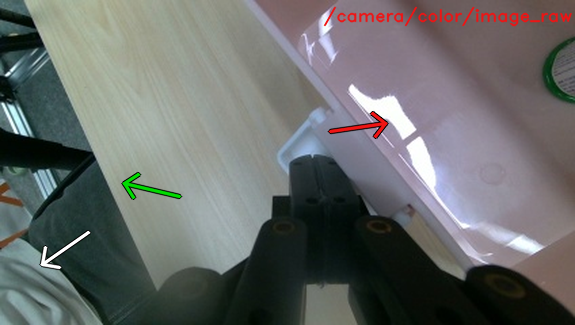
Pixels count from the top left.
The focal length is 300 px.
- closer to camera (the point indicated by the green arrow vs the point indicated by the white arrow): The point indicated by the green arrow.
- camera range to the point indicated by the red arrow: 199mm.
